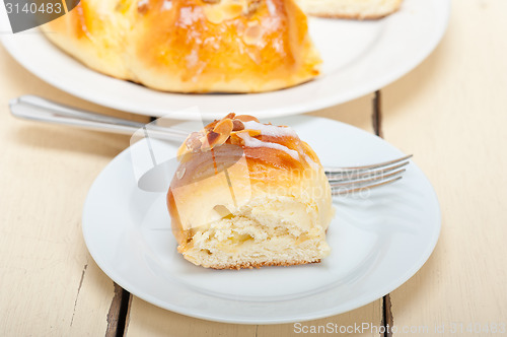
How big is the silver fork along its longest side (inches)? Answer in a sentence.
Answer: At full length, the silver fork measures close to 7.4 in.
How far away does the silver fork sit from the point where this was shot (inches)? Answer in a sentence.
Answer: The depth at the silver fork is 17.6 in.
